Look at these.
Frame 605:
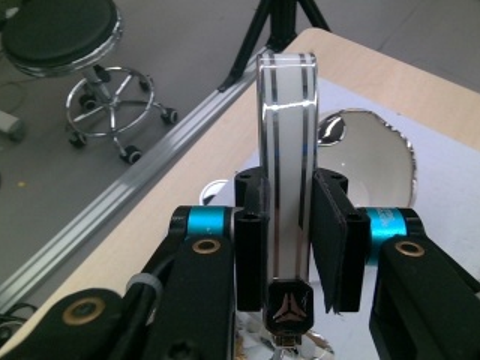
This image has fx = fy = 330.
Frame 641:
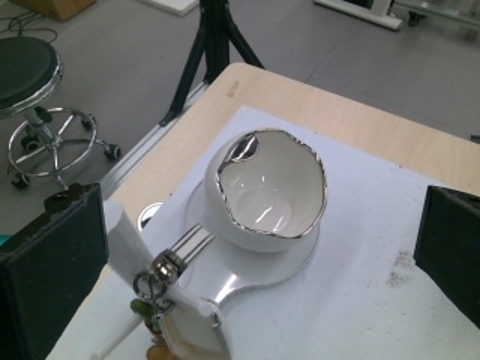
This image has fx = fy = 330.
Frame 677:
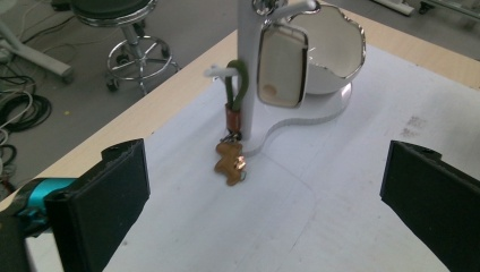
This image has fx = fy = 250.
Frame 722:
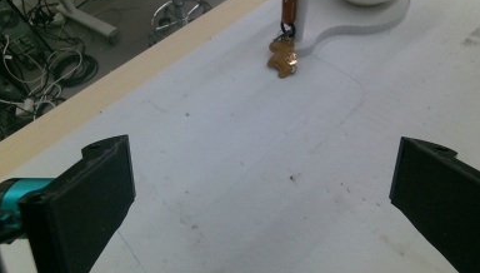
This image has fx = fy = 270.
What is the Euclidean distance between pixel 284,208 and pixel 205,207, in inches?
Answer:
3 inches
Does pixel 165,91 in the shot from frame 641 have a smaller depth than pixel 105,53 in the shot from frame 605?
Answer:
no
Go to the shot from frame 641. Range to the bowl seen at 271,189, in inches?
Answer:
16 inches
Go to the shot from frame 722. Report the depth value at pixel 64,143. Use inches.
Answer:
13 inches
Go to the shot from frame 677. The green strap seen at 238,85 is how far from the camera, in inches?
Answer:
10 inches
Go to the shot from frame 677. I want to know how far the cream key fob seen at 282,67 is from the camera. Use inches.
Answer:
8 inches
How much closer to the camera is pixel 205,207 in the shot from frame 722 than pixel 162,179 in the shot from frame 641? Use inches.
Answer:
7 inches
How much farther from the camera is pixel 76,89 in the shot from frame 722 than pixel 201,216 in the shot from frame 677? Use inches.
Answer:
38 inches
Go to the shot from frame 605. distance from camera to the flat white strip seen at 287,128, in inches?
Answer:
4 inches
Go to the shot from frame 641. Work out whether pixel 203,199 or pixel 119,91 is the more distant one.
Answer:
pixel 119,91
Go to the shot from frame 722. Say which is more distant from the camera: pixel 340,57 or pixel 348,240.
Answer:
pixel 340,57
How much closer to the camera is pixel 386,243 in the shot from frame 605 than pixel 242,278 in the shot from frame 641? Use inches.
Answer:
11 inches
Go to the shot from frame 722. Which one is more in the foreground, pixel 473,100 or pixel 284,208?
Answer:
pixel 284,208
